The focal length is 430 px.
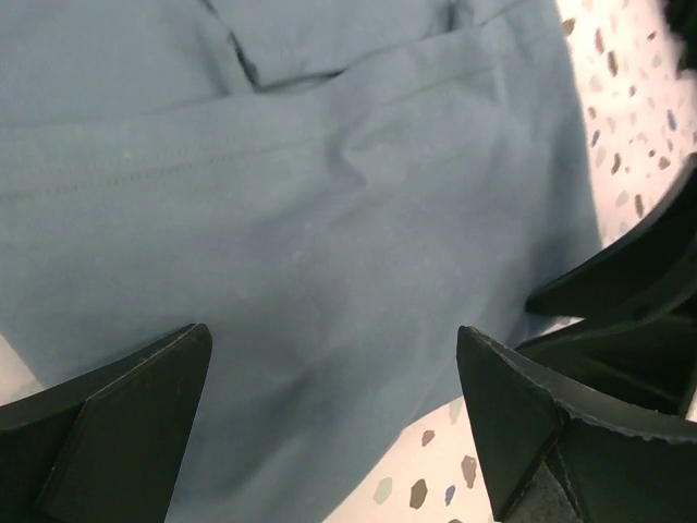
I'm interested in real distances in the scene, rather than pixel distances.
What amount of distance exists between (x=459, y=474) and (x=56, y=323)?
221 mm

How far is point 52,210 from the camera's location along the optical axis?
13.9 centimetres

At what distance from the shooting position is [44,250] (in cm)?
13.7

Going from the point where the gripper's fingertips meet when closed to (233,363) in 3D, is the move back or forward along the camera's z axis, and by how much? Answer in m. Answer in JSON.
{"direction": "forward", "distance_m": 0.020}

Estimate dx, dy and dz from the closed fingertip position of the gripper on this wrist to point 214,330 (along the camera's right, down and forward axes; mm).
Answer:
(-47, 1, 16)

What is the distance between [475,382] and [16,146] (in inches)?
6.44

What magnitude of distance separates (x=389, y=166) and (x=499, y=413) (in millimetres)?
142

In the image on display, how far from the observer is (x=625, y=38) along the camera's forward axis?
351 mm

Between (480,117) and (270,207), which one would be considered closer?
(270,207)

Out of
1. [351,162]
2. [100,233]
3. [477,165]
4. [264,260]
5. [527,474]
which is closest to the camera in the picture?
[527,474]

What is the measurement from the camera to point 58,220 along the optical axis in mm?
140

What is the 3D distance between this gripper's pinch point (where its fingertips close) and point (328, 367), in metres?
0.047

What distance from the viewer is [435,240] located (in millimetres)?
234

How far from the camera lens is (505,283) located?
0.261 metres

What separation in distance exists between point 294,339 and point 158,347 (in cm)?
7.2

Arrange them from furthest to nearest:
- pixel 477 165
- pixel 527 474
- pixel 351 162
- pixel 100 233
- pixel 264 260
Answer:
pixel 477 165 > pixel 351 162 > pixel 264 260 > pixel 100 233 > pixel 527 474

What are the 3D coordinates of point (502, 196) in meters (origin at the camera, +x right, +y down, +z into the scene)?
(0.091, -0.042, 0.262)

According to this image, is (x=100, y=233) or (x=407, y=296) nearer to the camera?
(x=100, y=233)

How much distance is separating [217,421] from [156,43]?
0.500 ft

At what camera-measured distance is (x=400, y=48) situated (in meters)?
0.226

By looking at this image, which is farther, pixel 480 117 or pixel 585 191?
pixel 585 191

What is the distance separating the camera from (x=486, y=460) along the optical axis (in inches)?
4.61

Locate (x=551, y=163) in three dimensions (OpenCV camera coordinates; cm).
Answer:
(13.3, -6.8, 28.5)

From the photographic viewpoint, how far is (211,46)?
18.0 centimetres

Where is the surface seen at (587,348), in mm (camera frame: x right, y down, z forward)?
(113, 40, 205)

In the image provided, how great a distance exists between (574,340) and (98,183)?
21.6cm

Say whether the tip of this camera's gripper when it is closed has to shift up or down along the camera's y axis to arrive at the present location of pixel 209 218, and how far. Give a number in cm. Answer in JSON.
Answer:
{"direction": "up", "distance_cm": 4.3}
